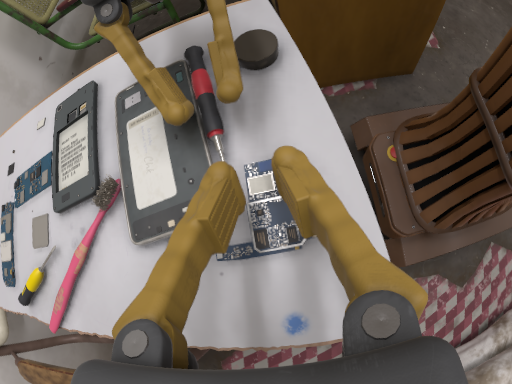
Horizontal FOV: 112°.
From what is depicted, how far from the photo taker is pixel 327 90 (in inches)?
36.26

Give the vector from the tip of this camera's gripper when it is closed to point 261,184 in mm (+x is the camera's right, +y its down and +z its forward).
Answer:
(3, 2, 36)

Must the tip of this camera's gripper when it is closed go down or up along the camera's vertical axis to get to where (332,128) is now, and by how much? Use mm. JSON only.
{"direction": "up", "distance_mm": 37}

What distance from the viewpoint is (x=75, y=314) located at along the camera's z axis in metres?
0.185

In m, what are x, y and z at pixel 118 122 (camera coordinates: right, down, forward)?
(-0.123, -0.062, 0.207)

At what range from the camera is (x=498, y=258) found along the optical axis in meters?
0.657

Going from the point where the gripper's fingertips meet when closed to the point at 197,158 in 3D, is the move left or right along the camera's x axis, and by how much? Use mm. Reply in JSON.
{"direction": "left", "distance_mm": 43}

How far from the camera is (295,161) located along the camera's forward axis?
0.379 ft

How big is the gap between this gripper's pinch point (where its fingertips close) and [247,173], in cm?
4.2

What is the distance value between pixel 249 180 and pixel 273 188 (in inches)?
0.67

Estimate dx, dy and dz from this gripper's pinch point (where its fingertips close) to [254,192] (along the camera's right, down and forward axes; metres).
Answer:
(-0.002, 0.007, 0.036)

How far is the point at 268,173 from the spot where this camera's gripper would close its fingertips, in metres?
0.040

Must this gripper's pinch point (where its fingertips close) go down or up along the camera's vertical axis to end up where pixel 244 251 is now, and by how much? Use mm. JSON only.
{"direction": "down", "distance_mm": 46}

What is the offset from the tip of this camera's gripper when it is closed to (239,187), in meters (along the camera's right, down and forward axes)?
(-0.009, 0.005, -0.005)

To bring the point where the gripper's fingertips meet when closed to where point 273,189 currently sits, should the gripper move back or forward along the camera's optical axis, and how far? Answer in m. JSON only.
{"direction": "forward", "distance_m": 0.033}

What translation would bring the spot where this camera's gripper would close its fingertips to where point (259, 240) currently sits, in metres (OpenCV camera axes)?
(0.001, 0.038, 0.030)

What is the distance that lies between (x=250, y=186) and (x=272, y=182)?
15 millimetres

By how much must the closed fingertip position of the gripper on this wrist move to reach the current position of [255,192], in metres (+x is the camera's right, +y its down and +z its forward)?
(-0.001, 0.007, 0.035)

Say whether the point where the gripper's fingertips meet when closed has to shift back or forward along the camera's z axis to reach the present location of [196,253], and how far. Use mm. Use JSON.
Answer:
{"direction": "back", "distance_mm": 37}
